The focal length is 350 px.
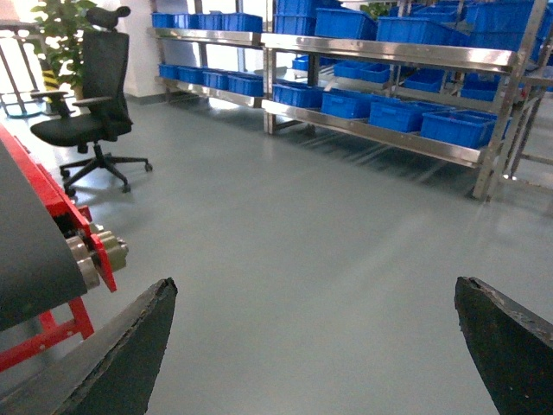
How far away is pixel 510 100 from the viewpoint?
1.954 m

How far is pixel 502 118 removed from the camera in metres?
2.011

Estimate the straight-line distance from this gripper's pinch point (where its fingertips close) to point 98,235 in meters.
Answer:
0.531

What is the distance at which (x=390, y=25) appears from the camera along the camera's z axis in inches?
86.56

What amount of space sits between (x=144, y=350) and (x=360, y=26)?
8.612ft

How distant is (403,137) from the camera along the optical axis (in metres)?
2.343

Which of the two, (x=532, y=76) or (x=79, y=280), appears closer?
(x=79, y=280)

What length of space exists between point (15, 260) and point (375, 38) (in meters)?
2.588

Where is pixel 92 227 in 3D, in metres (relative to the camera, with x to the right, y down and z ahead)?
(-0.305, 0.020, 0.558)

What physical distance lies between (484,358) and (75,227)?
63.5 centimetres

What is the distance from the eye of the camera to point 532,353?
74mm

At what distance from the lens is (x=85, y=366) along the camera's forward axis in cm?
6.6

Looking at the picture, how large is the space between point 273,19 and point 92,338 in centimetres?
326.3

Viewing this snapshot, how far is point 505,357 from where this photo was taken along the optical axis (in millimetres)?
81

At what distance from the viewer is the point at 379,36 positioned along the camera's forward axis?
7.442 ft

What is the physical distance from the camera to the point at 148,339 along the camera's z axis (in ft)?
0.270

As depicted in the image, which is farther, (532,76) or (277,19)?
(277,19)

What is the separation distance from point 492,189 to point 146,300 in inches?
102.20

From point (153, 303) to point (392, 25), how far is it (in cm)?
254.6

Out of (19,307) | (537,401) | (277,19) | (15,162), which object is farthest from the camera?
(277,19)

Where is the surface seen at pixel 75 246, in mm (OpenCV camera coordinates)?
(-302, 46, 507)

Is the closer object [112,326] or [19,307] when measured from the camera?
[112,326]

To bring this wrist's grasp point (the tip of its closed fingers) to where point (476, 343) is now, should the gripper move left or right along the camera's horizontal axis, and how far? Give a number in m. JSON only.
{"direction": "right", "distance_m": 0.042}

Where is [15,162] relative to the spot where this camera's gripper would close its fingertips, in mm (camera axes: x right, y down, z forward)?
(-580, -136, 643)

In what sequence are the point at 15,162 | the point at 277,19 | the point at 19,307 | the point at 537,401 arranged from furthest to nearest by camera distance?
the point at 277,19
the point at 15,162
the point at 19,307
the point at 537,401

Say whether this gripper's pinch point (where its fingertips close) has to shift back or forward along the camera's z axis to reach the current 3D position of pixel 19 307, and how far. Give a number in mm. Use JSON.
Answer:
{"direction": "forward", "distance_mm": 350}

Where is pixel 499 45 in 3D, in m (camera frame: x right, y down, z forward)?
(1.380, -1.079, 2.183)
